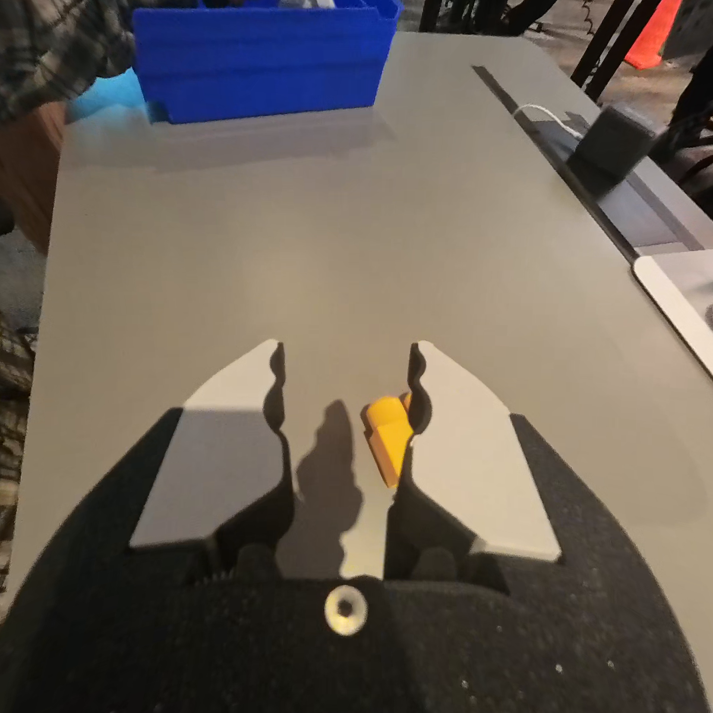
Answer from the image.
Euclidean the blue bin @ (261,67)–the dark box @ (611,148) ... 44.5 centimetres
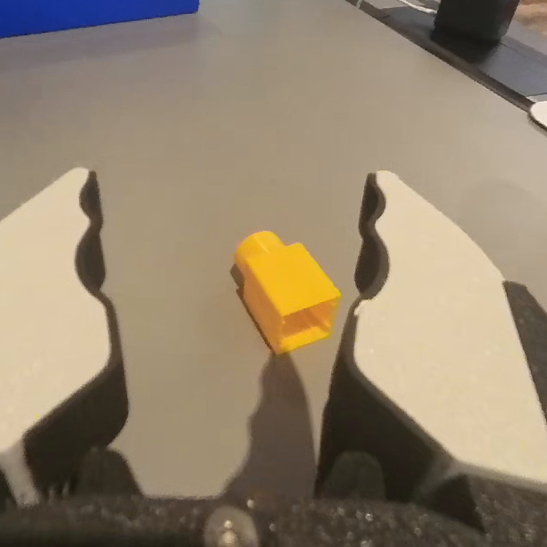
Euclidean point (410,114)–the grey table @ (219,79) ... 17.6 centimetres
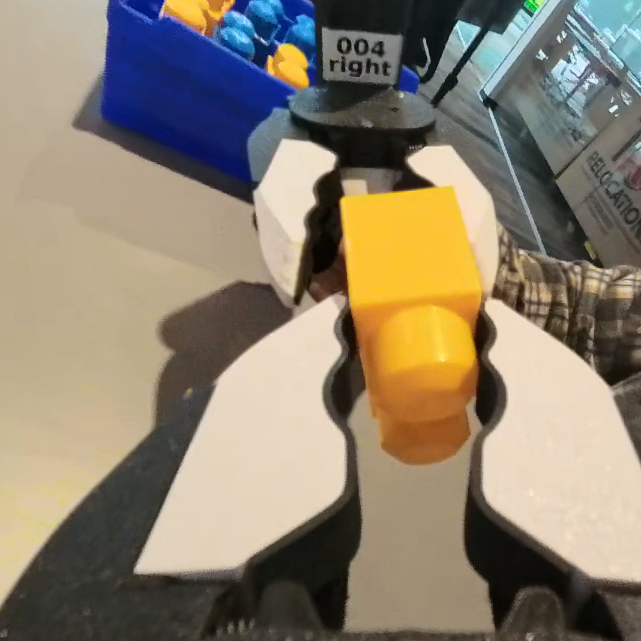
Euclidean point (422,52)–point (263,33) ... 190.2 centimetres
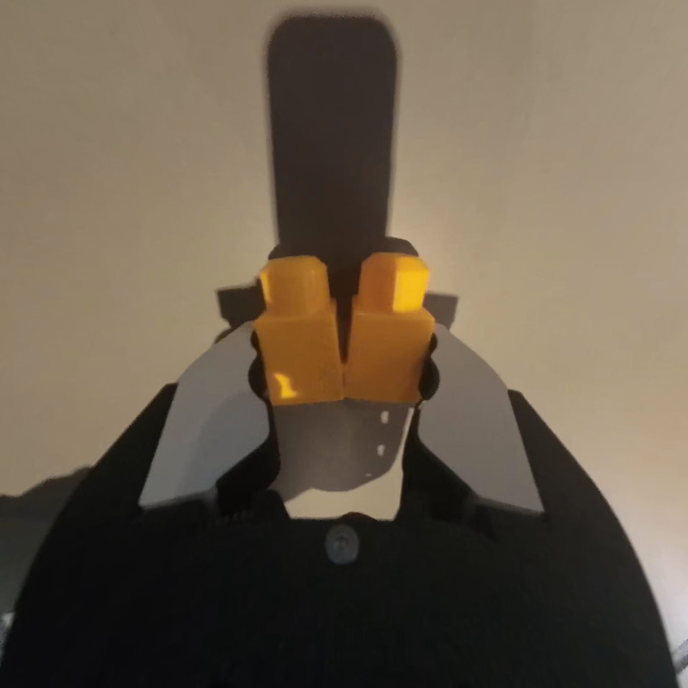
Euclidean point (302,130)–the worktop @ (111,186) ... 8.2 centimetres
